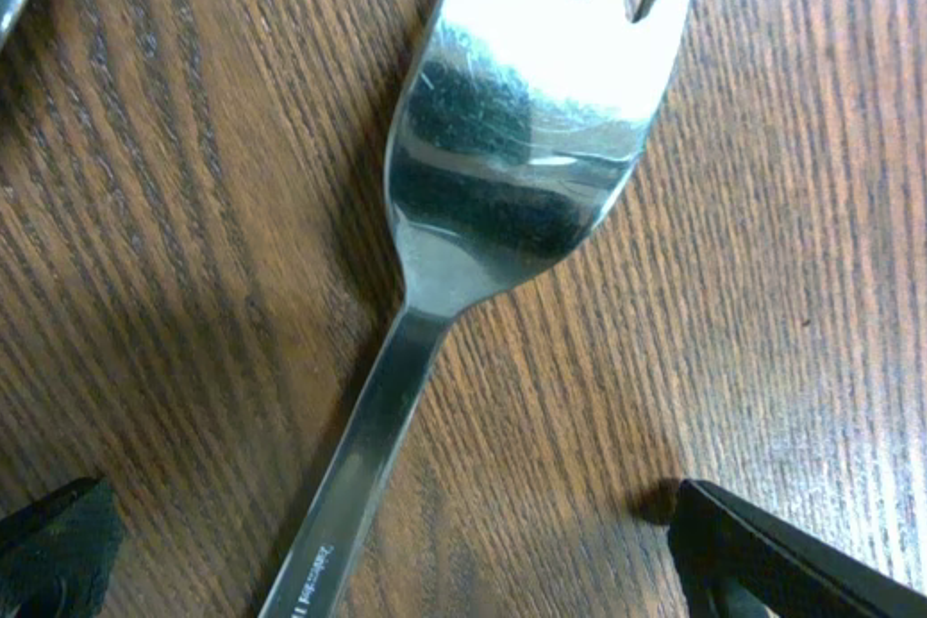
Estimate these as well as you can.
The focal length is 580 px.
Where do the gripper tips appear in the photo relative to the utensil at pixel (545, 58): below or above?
The gripper tips appear below the utensil at pixel (545, 58) in the photo.
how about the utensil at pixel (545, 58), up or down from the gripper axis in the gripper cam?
Head up to aim at the utensil at pixel (545, 58).
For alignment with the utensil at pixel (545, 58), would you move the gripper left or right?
The utensil at pixel (545, 58)? right.
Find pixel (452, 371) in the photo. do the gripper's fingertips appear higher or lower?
The gripper's fingertips are lower in the photo.
